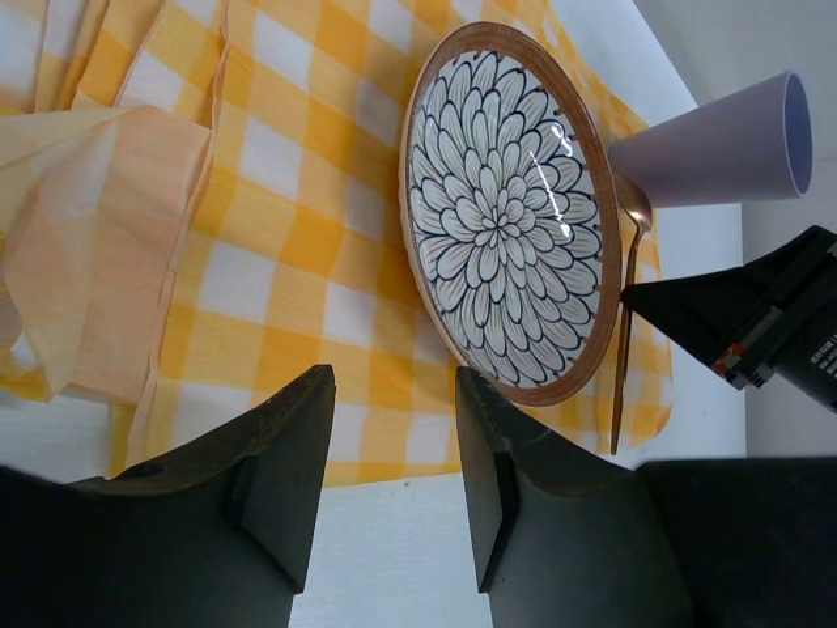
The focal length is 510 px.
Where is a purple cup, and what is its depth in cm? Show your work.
Pixel: (739, 149)
Opposite edges: (699, 107), (737, 200)
Apparent span = √((737 - 699)² + (200 - 107)²) = 100 px
Physical span ≈ 7.5 cm
Depth = focal length × physical span / apparent span = 510 × 7.5 / 100 = 38.2 cm
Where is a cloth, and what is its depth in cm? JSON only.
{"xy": [294, 278], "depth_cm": 20.4}
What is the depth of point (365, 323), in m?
0.228
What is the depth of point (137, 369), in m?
0.161
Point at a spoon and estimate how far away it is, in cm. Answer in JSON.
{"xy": [634, 203], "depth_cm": 40.6}
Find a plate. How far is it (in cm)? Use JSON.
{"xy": [510, 221], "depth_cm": 30.9}
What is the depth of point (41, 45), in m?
0.158
